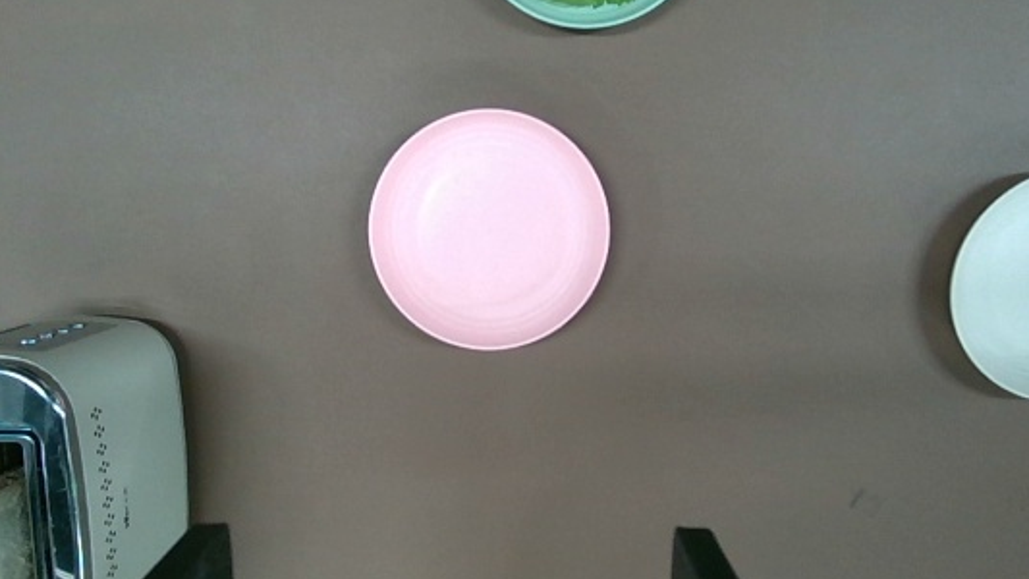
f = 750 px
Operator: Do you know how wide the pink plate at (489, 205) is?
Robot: 20.1 centimeters.
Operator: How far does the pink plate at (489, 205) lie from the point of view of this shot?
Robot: 63.6 centimeters.
